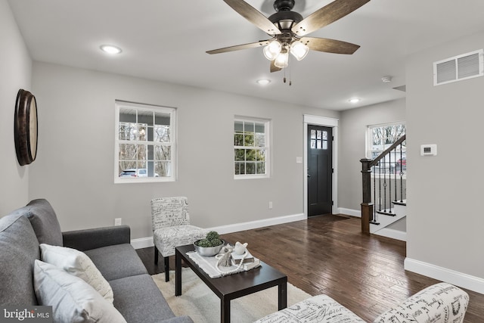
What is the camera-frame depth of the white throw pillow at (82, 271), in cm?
123.9
